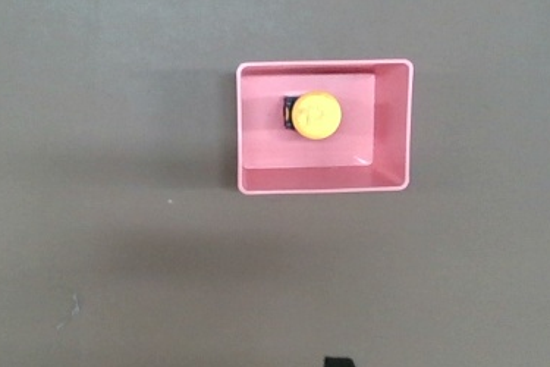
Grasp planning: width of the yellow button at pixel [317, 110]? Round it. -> The yellow button at pixel [317, 110]: about 4 cm.
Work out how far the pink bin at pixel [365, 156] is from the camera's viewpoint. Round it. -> Roughly 54 cm from the viewpoint.
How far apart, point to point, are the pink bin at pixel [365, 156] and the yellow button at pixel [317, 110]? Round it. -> It comes to 12 cm.
